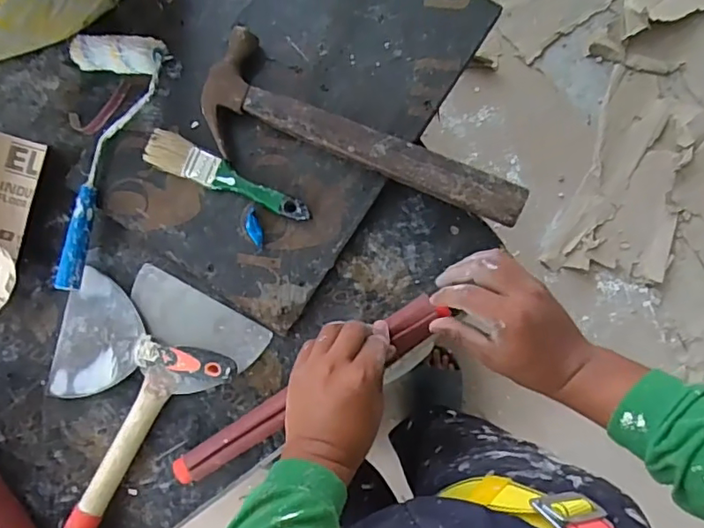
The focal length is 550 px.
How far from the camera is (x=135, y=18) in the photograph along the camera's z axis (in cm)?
61.6

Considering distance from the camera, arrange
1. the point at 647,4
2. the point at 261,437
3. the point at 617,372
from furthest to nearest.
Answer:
the point at 647,4 → the point at 261,437 → the point at 617,372

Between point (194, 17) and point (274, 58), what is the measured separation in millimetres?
101

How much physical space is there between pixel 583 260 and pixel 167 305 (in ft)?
3.390

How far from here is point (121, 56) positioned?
0.578m

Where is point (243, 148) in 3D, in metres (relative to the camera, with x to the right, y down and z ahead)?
(-0.114, -0.121, 0.584)

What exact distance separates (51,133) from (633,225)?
1213 millimetres

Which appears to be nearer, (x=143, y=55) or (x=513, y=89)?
(x=143, y=55)

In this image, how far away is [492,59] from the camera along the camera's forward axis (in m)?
1.351

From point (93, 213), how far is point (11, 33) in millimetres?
181

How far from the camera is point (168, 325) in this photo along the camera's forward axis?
23.46 inches

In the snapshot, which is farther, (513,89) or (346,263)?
(513,89)

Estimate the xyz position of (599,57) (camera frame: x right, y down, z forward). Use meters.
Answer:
(0.597, -0.497, 1.337)

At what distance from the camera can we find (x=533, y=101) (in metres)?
1.354

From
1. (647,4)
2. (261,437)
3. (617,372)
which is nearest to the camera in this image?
(617,372)

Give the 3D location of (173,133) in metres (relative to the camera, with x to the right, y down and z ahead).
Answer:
(-0.186, -0.136, 0.578)

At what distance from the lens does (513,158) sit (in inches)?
53.21

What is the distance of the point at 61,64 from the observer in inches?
24.52

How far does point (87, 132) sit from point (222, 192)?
0.168 m

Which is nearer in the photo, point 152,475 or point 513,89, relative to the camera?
point 152,475

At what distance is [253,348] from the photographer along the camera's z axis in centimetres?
58.7

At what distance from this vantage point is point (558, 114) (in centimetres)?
134.6

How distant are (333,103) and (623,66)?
105.9cm
